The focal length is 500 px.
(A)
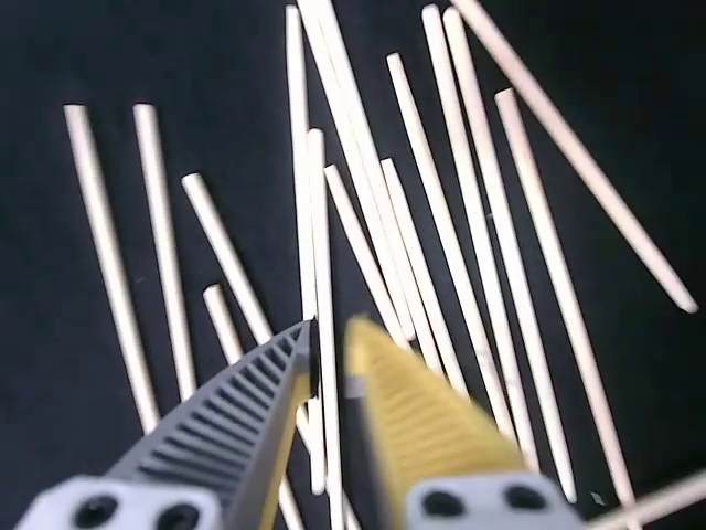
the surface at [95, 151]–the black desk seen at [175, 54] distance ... 5 centimetres
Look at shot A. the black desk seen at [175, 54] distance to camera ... 18 centimetres
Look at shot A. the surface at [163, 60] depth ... 18 centimetres
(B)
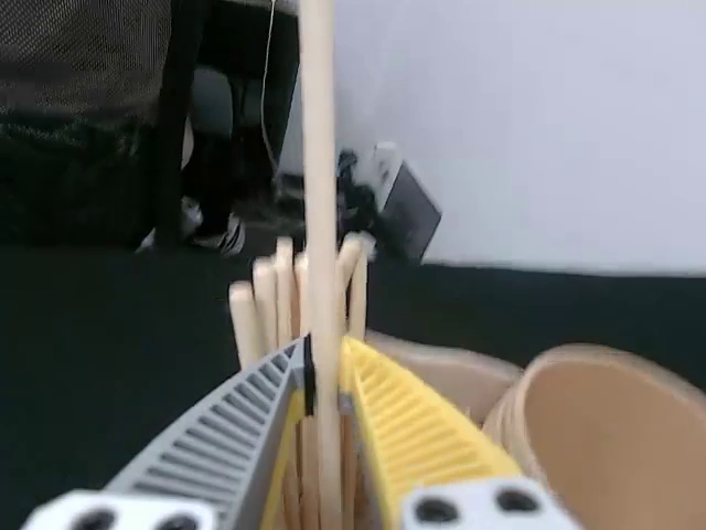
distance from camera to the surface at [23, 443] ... 27 centimetres
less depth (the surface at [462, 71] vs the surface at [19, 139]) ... The surface at [19, 139]
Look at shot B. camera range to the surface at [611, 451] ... 17 centimetres
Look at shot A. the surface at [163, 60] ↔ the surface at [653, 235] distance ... 18 centimetres
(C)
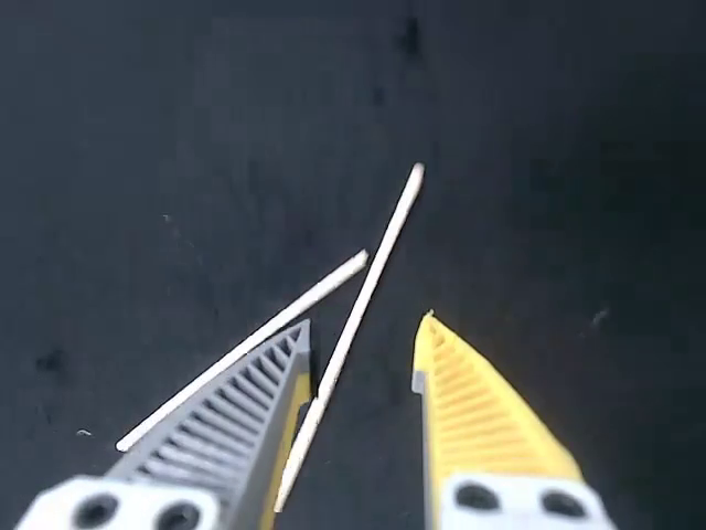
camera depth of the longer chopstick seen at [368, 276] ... 24 centimetres
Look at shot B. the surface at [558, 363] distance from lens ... 16 centimetres
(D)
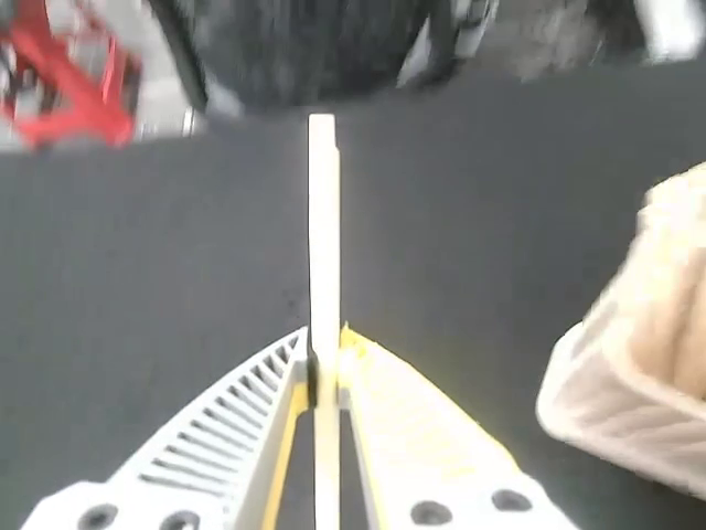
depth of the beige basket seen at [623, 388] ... 22 centimetres
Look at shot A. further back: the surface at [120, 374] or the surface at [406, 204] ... The surface at [120, 374]
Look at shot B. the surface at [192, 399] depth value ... 31 centimetres
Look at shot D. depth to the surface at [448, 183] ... 42 centimetres
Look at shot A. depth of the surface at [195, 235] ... 19 centimetres
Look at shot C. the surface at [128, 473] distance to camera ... 8 centimetres
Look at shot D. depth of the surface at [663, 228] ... 20 centimetres
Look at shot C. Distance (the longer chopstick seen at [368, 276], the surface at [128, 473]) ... 17 centimetres
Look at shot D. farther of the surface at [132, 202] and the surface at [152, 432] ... The surface at [132, 202]
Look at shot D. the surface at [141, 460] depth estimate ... 8 centimetres
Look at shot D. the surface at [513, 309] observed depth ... 37 centimetres
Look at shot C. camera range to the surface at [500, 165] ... 23 centimetres
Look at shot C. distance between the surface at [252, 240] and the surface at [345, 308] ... 6 centimetres
